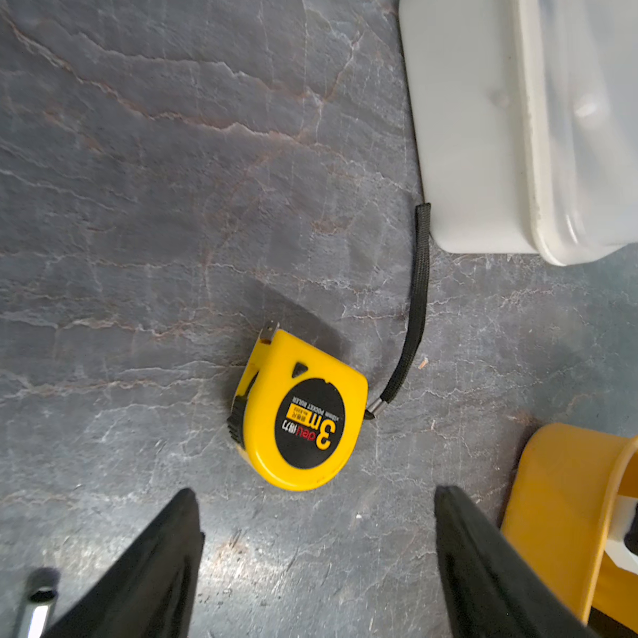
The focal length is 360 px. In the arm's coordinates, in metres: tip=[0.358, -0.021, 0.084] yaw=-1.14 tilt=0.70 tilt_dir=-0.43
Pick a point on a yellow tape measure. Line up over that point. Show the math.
Yellow tape measure: pixel (303, 395)
Where the gripper would land: (247, 449)
Gap right in the image ≈ 0.023 m
Gap up in the image ≈ 0.017 m
Image right, in the arm's axes = (cos(yaw), sin(yaw)) = (cos(-1.14), sin(-1.14)) = (0.418, -0.909)
Image up, in the arm's axes = (-sin(yaw), cos(yaw)) = (0.909, 0.418)
Move = gap right · image right + gap up · image up = 0.023 · (0.418, -0.909) + 0.017 · (0.909, 0.418) = (0.025, -0.014) m
Target = tip + move = (0.358, -0.021) + (0.025, -0.014) = (0.383, -0.035) m
Distance to move = √(0.025² + (-0.014)²) = 0.029 m
Lined up before the move (within 0.02 m)? 0.029 ≥ 0.02, so no
